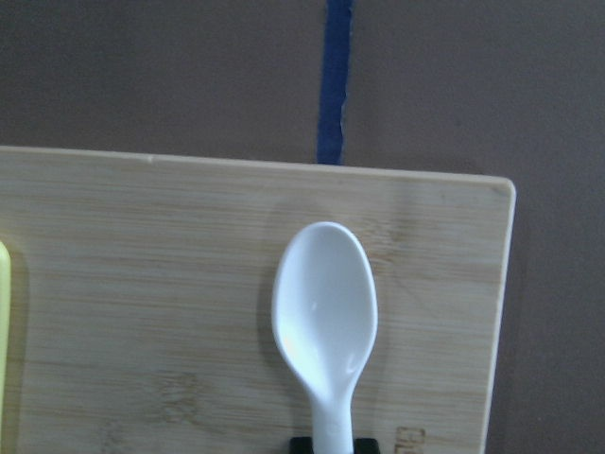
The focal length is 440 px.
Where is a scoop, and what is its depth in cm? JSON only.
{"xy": [324, 312], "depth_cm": 14.0}
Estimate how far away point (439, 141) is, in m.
0.156
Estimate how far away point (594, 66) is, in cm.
15.2
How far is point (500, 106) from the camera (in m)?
0.154
